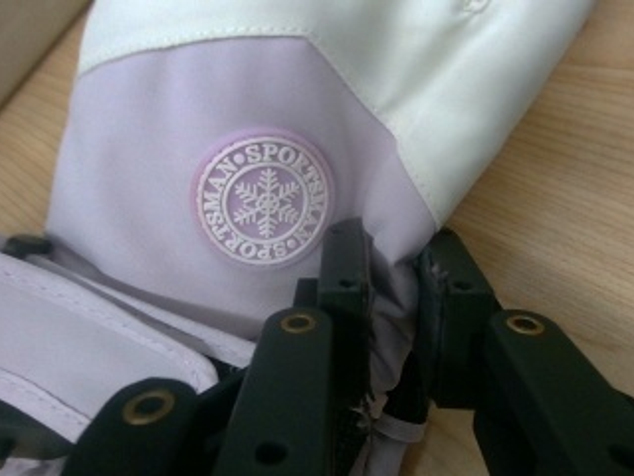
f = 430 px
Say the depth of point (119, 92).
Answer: It's roughly 84 mm from the lens.
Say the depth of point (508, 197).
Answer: It's roughly 127 mm from the lens.
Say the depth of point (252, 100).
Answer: It's roughly 83 mm from the lens.
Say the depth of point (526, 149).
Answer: It's roughly 130 mm from the lens.
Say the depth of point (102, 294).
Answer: It's roughly 90 mm from the lens.
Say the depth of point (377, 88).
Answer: It's roughly 86 mm from the lens.
